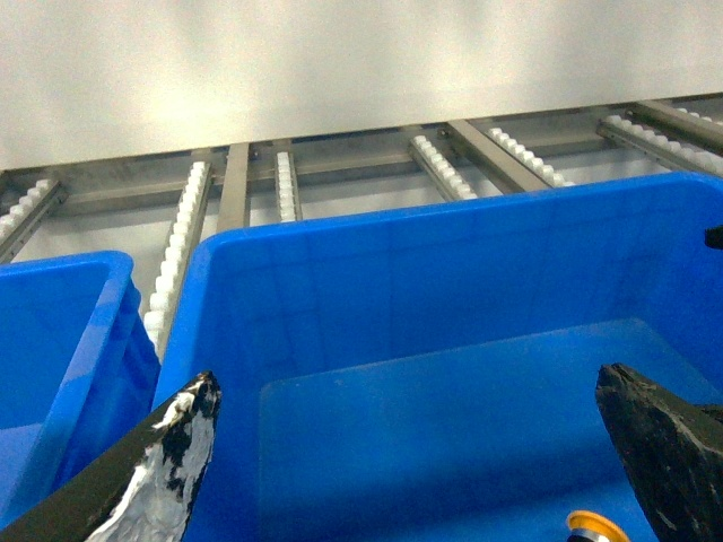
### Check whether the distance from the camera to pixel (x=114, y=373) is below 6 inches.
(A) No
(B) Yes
A

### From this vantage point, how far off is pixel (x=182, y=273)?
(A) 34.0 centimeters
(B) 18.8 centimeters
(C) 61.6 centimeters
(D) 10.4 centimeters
C

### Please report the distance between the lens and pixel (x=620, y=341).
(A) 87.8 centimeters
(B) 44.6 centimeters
B

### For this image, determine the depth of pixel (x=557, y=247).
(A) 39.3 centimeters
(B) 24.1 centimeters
A

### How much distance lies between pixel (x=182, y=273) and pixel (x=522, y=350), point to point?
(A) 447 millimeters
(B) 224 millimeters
A

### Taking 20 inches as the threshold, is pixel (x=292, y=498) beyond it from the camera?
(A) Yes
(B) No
B

